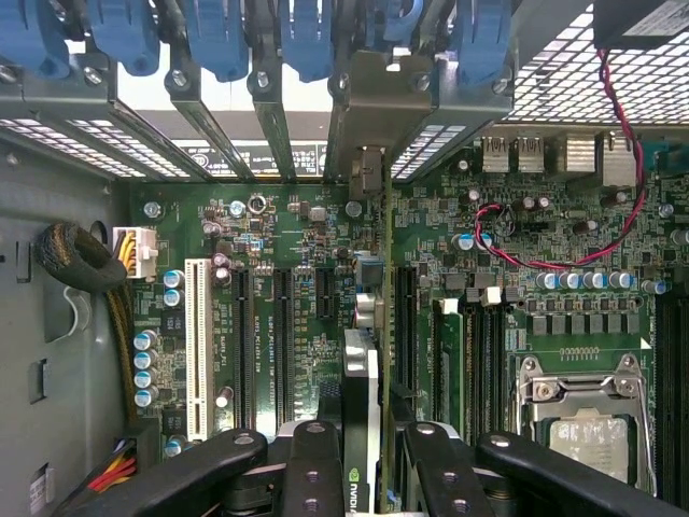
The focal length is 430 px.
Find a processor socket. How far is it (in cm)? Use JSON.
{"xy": [587, 432], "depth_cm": 21.9}
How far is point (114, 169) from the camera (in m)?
0.179
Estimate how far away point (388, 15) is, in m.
0.096
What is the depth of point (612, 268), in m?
0.227
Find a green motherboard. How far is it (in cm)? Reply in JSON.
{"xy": [290, 231], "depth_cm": 21.5}
